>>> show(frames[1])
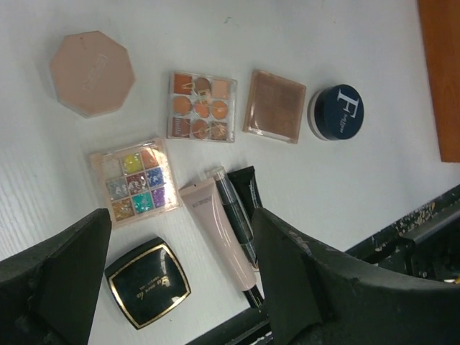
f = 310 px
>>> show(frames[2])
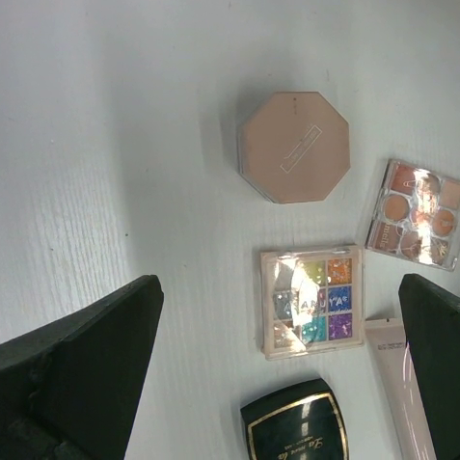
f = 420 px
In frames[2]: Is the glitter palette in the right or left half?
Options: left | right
right
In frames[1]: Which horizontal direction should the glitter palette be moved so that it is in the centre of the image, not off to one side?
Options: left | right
right
